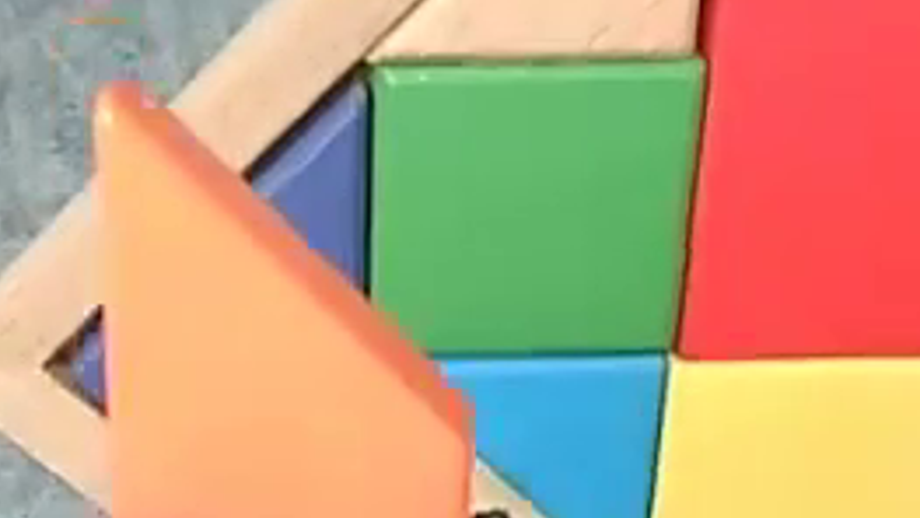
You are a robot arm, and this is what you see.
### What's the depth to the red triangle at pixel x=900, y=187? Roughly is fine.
7 in

